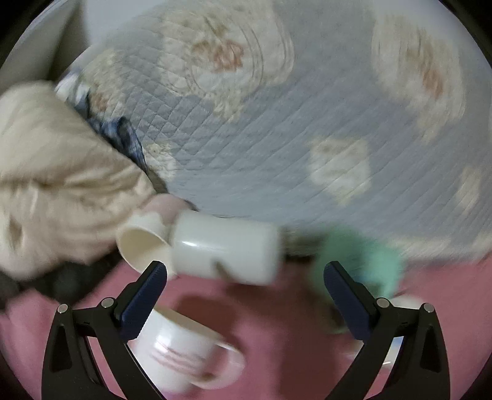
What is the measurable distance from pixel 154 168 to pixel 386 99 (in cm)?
37.0

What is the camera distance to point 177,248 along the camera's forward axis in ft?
0.572

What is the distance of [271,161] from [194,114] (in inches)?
5.12

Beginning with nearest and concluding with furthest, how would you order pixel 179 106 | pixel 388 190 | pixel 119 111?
pixel 388 190
pixel 179 106
pixel 119 111

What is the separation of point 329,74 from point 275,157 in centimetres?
13.3

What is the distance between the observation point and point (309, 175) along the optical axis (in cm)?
23.6

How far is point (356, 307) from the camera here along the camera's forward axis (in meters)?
0.067

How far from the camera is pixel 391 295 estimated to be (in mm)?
123

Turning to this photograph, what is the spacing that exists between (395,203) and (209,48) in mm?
336

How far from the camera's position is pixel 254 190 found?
0.265 m

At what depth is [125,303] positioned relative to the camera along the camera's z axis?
64mm

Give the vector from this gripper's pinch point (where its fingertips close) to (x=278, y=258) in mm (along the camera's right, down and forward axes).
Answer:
(30, 13, 47)

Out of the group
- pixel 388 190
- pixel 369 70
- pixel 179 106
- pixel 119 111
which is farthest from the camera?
pixel 119 111

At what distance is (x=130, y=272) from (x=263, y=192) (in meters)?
0.230

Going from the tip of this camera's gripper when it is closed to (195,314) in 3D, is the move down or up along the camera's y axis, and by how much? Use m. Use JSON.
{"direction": "down", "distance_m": 0.092}

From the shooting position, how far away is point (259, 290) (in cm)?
21.5

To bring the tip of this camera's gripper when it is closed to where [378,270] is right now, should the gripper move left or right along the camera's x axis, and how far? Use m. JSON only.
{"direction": "right", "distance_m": 0.120}

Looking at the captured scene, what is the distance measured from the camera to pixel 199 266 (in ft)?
0.563

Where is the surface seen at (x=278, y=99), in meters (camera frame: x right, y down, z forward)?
(0.040, -0.133, 0.203)

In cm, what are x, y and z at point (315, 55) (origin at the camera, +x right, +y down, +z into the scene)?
(8.0, -17.6, 15.6)

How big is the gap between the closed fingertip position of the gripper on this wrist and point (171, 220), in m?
0.114

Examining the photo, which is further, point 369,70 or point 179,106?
point 179,106

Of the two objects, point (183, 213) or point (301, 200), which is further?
point (301, 200)

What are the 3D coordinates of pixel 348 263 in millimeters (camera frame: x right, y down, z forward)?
(95, 52, 152)

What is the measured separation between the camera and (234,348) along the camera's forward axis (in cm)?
15.0

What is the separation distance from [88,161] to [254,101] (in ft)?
0.739

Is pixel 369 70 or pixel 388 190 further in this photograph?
pixel 388 190
